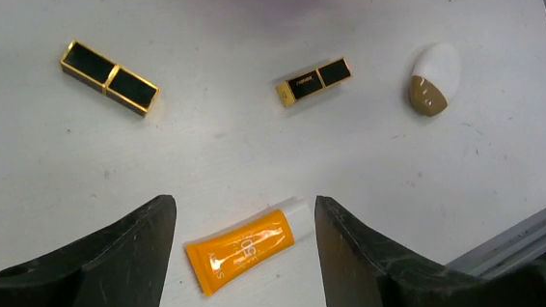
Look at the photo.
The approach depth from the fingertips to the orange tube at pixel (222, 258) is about 5.7 cm.
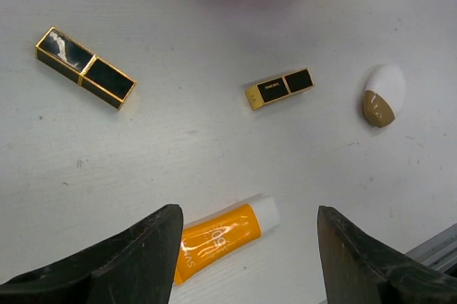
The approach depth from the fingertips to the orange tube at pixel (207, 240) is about 7.5 cm.
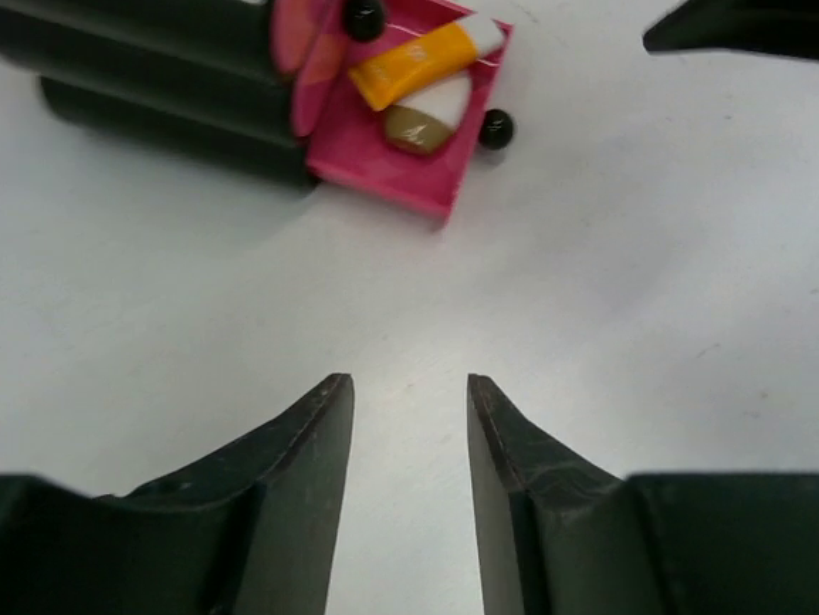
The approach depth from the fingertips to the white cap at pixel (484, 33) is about 34.4 cm.
